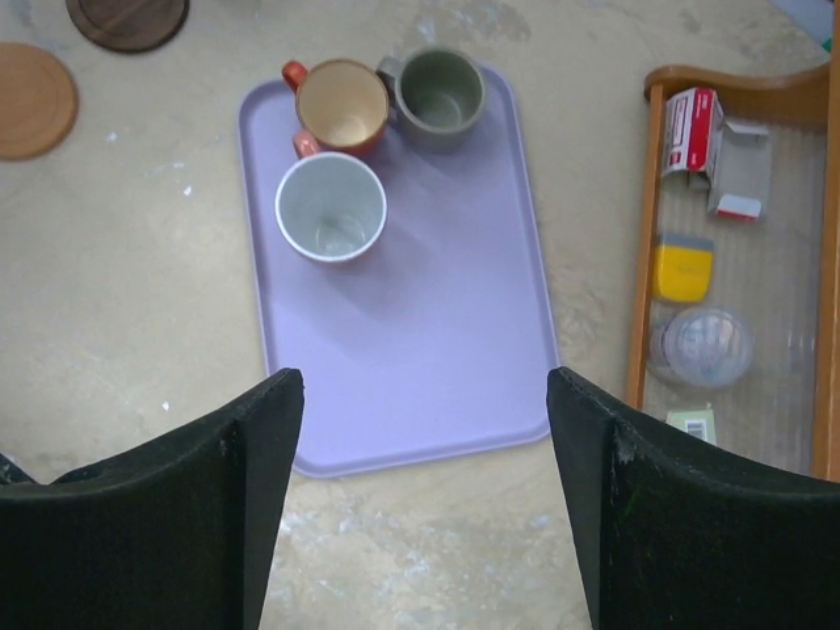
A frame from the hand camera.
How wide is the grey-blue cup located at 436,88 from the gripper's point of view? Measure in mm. 69 mm
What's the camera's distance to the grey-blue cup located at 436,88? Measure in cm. 40.3 cm
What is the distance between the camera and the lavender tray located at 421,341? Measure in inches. 15.9 in
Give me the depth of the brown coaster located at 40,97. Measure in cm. 38.6 cm
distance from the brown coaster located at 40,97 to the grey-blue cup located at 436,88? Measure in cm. 30.2 cm
